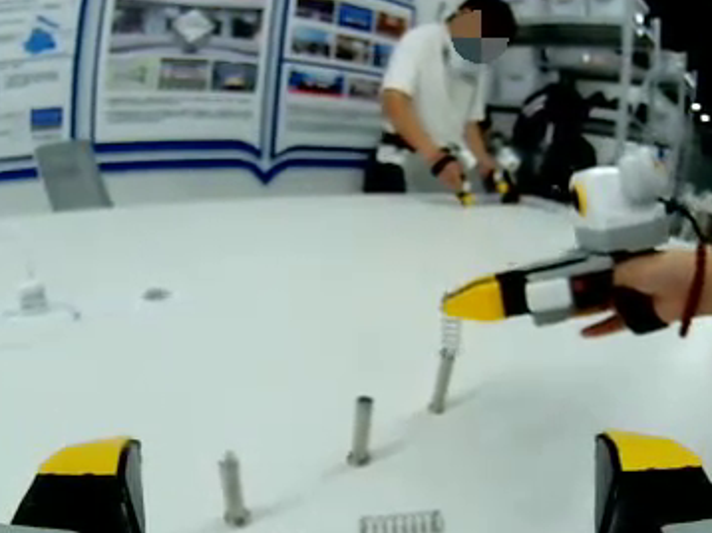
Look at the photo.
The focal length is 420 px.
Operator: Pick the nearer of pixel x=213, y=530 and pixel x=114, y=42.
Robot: Pixel x=213, y=530
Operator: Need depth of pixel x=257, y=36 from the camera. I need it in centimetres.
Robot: 205 centimeters
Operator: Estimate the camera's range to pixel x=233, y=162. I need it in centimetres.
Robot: 224 centimeters
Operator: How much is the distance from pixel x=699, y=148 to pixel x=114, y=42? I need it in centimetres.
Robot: 659 centimeters
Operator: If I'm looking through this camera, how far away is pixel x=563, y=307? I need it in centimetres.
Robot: 27 centimeters
